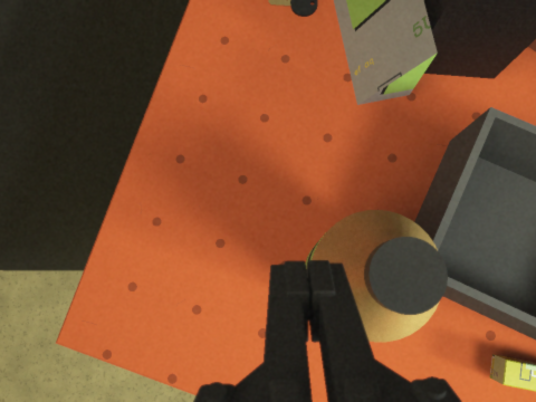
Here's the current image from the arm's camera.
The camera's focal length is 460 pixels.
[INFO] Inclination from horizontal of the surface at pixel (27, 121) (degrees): 90
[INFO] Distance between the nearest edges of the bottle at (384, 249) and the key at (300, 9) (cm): 20.1
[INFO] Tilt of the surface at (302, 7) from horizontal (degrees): 1
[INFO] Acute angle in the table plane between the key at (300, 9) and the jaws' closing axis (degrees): 14
